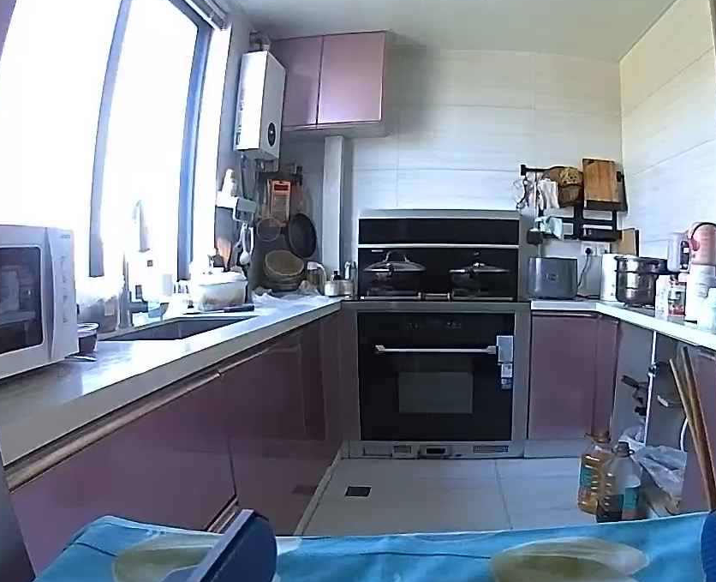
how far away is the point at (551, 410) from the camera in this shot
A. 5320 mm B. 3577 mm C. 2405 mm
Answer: C.
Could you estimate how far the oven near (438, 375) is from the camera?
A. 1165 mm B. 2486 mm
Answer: B.
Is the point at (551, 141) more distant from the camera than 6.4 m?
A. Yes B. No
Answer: B.
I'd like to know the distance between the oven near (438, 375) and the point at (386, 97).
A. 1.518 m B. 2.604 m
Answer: A.
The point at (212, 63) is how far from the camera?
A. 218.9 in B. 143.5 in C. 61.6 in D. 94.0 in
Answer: D.
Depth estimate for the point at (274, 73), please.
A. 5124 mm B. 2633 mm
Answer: B.
